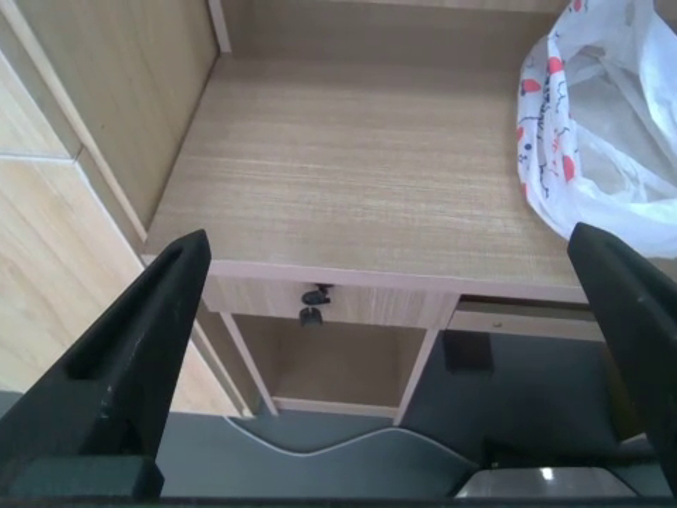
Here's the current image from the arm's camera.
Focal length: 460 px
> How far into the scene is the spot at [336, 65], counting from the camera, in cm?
59.3 centimetres
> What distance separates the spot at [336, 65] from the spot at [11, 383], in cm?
84.7 centimetres
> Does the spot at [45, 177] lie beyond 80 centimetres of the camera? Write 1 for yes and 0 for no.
0
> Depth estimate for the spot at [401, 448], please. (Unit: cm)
97.6 centimetres
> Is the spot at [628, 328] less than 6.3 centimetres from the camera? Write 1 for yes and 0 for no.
0
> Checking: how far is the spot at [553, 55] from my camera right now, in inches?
18.6 inches
